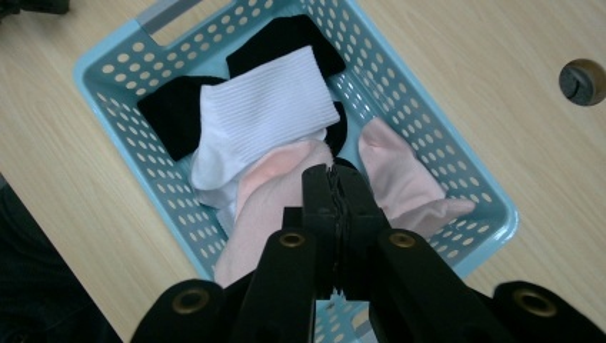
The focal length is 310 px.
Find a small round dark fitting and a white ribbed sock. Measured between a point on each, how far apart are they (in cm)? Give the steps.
Small round dark fitting: pixel (582, 80), depth ≈ 31.5 cm
White ribbed sock: pixel (263, 116), depth ≈ 27.0 cm
Offset in the image plane ≈ 32.2 cm
Depth offset = 31.5 - 27.0 = 4.5 cm
Distance = sqrt(offset in the image plane^2 + depth offset^2) = sqrt(32.2^2 + 4.5^2) = 32.5 cm
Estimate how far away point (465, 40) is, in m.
0.32
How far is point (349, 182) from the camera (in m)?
0.10
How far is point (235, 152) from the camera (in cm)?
27.0
